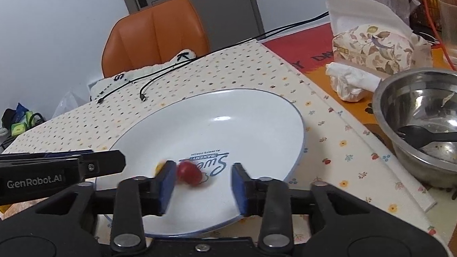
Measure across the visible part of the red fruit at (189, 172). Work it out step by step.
True span ≈ 2.0 cm
Opposite edges: (185, 182), (194, 163)
Span in pixels = √((194 − 185)² + (182 − 163)²) = 21 px
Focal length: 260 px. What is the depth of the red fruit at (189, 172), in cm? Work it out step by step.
Distance from the camera = focal length × true span ÷ span in pixels = 260 × 2.0 ÷ 21 = 24.8 cm
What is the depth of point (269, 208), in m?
0.07
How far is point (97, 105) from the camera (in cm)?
57.2
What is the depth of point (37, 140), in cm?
51.1
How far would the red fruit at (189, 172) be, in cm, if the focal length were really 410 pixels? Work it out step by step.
Distance from the camera = focal length × true span ÷ span in pixels = 410 × 2.0 ÷ 21 = 39.0 cm
